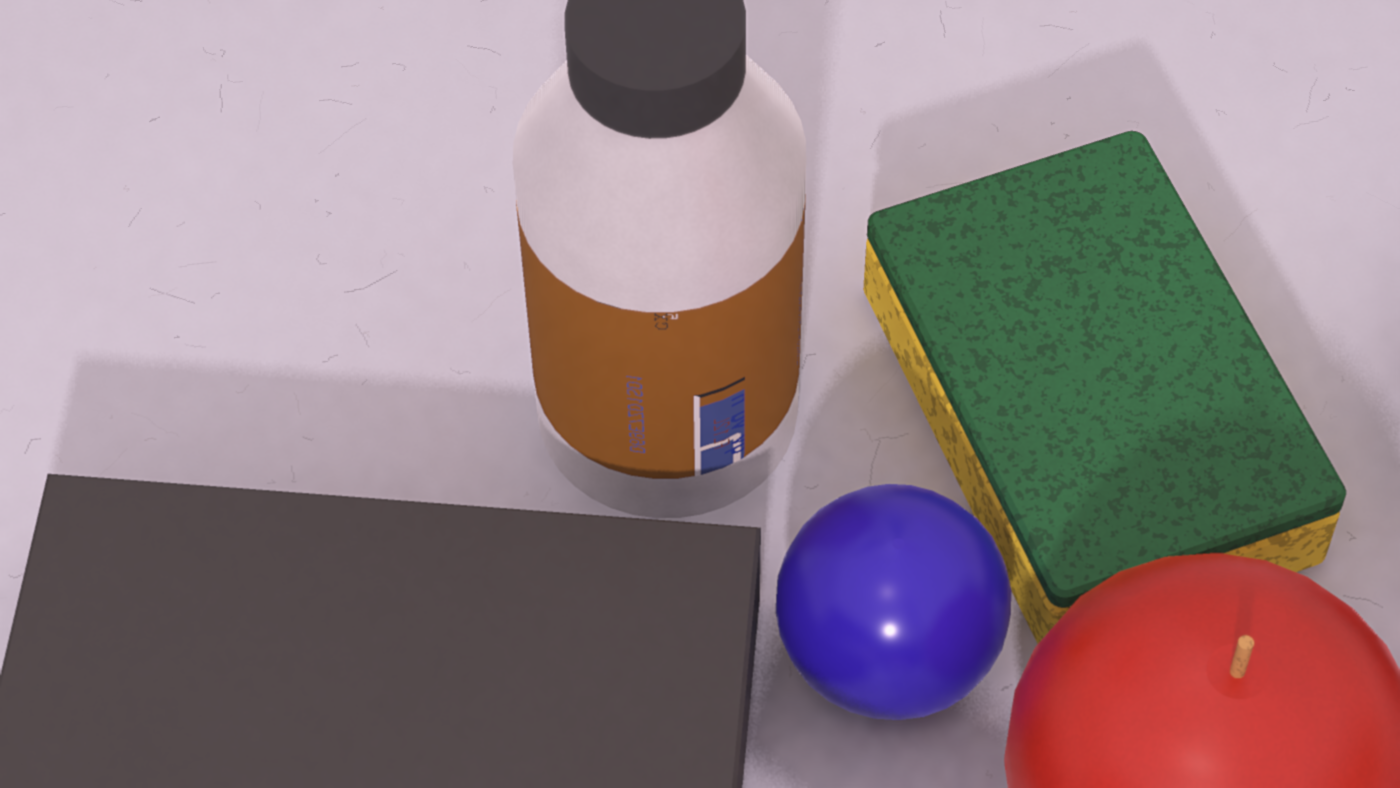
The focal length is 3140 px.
**Measured side to side, is the ball near <893, 602> larger than 10cm?**
No

**How far is the bottle near <662, 256> from me, looking through this camera? Tell me briefly.**
53.3cm or so.

**Can you tell how far the sponge near <1095, 375> is from the camera? Answer in a sentence.**
I'd say 59.2cm.

